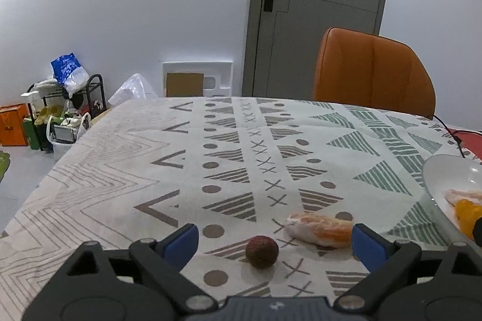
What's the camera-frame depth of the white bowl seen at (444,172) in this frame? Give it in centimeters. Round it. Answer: 30 cm.
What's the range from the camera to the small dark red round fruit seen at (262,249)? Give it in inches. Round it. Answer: 7 in.
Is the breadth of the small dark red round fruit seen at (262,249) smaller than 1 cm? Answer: No.
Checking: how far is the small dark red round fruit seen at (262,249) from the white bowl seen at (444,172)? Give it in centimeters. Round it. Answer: 27 cm.
